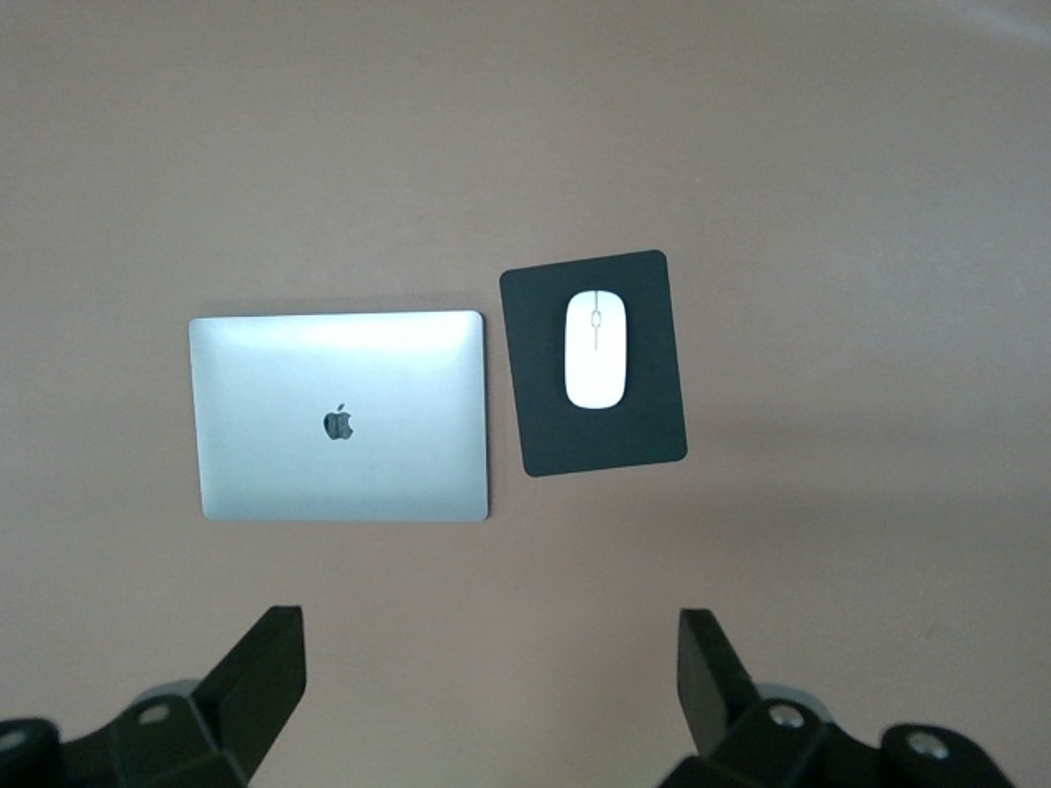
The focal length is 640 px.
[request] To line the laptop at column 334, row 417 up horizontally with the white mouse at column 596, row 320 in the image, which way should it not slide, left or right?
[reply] Left.
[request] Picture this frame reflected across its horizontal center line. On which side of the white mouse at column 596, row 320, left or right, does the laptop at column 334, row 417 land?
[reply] Left.
